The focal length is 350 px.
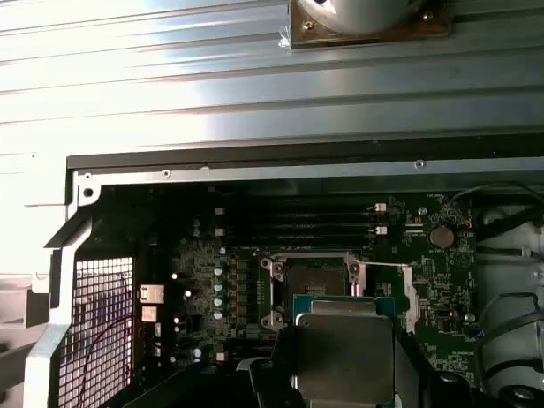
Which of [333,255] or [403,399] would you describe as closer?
[403,399]

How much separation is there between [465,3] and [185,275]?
38.6 centimetres

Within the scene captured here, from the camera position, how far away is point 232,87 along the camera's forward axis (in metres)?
0.377

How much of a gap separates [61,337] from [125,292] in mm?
96

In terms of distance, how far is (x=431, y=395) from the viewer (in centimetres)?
10.1

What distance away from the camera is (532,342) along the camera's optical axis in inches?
11.98

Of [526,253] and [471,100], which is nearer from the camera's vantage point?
[526,253]

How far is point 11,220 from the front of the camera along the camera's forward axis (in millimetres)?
406

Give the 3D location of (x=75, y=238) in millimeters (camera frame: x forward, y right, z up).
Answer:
(221, -126, -22)

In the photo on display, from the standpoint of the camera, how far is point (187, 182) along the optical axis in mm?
200

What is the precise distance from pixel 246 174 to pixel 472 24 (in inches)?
11.99

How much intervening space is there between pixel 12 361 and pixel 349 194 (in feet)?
1.266

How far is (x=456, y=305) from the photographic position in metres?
0.305

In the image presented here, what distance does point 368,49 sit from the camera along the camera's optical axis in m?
0.358

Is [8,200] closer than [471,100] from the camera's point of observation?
No

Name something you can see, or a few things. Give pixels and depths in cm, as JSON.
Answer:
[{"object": "cpu", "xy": [343, 347], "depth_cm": 14.9}]

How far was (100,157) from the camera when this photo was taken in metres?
0.205

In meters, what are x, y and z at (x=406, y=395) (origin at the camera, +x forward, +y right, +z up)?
(0.121, 0.047, -0.067)
